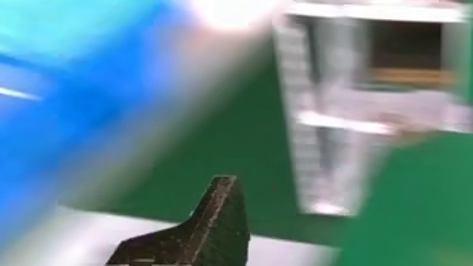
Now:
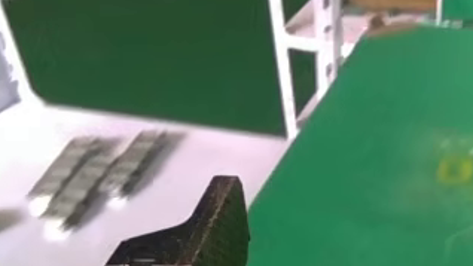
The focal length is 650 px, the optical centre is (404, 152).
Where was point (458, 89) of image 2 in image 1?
out of view
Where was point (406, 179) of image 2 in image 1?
out of view
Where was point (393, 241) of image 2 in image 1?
out of view
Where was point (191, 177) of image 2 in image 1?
out of view
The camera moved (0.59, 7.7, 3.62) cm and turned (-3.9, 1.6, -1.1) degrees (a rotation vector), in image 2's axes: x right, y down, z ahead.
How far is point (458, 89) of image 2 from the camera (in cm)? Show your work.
Same point in image 1: out of view, so can't triangulate
Depth by eye ≈ 70.9 cm
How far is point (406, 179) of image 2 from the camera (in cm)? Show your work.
Same point in image 1: out of view, so can't triangulate
Depth by eye ≈ 58.6 cm
